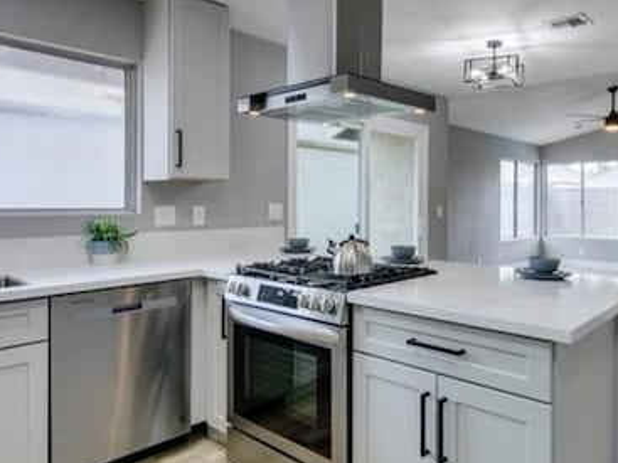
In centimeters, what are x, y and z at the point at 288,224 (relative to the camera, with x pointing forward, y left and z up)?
(391, 13, 6)

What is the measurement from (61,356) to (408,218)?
363 centimetres

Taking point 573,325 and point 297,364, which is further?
point 297,364

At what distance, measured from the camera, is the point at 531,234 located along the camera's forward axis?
32.6 feet

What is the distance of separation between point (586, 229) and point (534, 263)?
336 inches

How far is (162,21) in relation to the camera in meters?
2.97

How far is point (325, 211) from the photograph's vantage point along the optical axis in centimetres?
432

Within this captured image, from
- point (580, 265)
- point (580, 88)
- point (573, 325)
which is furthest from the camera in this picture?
point (580, 265)

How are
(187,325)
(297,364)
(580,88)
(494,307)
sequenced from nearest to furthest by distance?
(494,307) < (297,364) < (187,325) < (580,88)

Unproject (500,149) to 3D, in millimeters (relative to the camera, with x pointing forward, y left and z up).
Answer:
(8663, -3544, 1519)

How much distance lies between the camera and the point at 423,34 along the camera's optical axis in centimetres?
340

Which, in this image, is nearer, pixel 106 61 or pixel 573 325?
pixel 573 325

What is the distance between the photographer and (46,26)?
2.79 meters

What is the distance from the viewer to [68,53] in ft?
9.69

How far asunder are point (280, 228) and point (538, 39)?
2396mm

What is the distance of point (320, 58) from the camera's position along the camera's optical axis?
223cm

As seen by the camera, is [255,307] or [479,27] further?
[479,27]

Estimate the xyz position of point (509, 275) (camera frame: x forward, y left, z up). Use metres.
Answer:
(2.18, -0.92, -0.20)

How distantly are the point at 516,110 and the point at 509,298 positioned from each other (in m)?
6.05

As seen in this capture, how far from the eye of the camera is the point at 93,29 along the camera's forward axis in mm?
2953

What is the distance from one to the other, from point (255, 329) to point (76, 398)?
2.64ft

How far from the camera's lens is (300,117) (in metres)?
2.62

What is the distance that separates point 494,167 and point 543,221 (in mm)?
2353
